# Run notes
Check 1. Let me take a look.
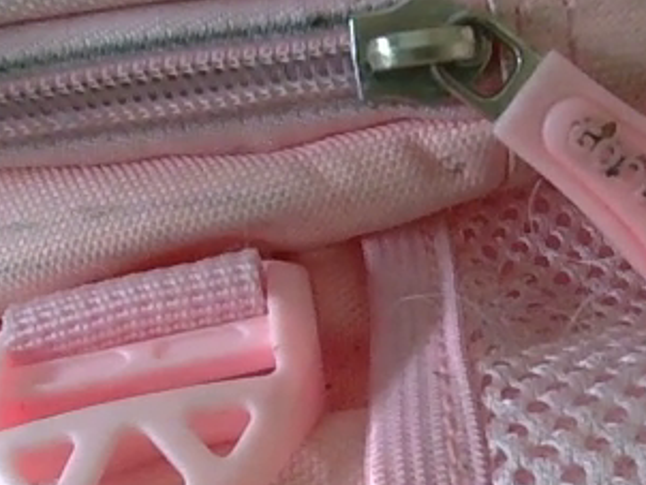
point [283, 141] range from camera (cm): 9.0
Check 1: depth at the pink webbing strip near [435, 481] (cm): 7.2
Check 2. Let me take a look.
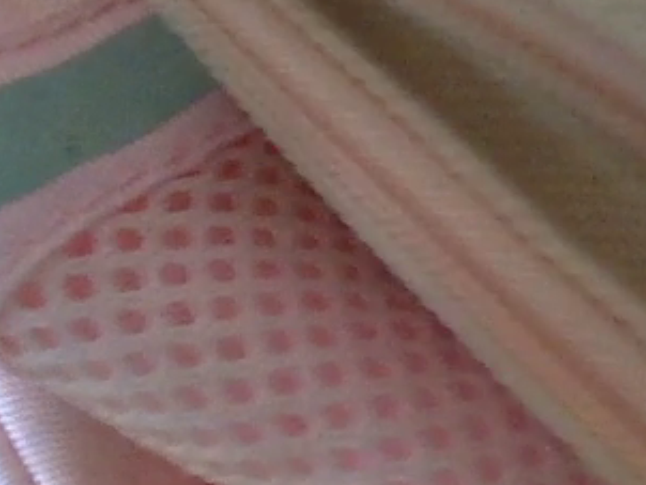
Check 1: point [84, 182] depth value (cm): 9.0
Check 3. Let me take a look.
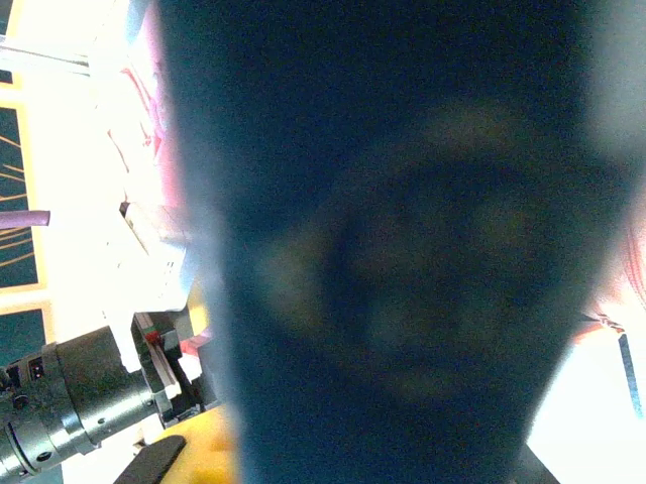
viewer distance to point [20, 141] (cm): 68.4
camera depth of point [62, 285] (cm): 70.0
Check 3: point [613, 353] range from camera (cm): 19.2
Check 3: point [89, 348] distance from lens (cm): 20.7
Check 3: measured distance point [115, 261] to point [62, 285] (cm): 64.1
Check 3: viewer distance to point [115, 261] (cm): 17.8
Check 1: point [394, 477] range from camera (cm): 7.2
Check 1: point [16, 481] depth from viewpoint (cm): 7.5
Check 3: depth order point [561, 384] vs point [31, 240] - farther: point [31, 240]
